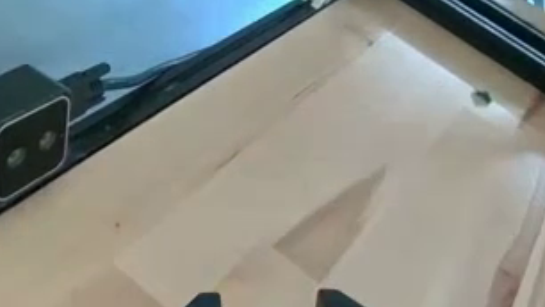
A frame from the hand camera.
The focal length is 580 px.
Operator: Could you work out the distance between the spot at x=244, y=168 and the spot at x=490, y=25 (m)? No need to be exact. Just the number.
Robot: 0.34
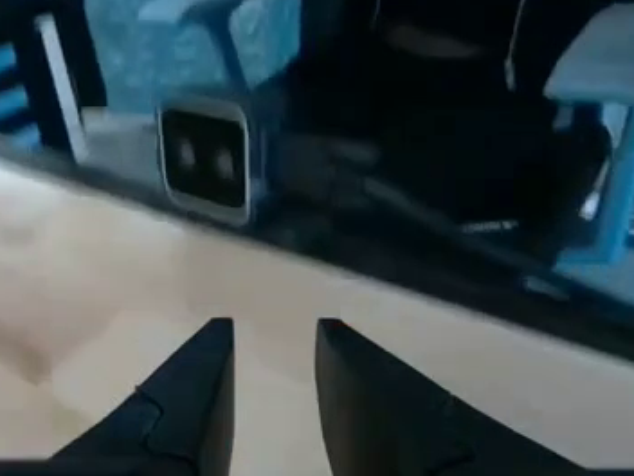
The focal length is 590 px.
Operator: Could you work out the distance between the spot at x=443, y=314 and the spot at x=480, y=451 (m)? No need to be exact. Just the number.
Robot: 0.13
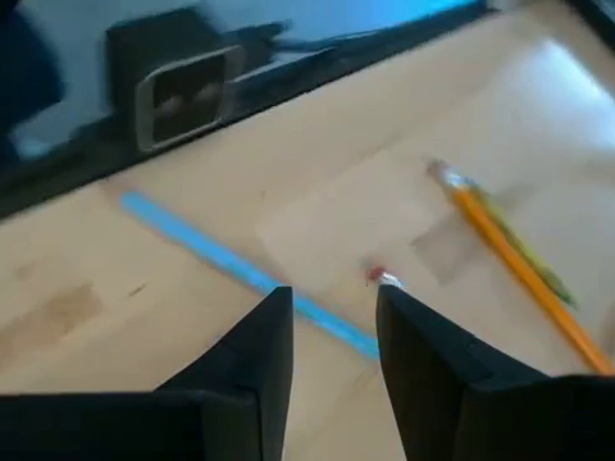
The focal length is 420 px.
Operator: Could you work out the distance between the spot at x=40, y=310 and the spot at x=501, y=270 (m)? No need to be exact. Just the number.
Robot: 0.22
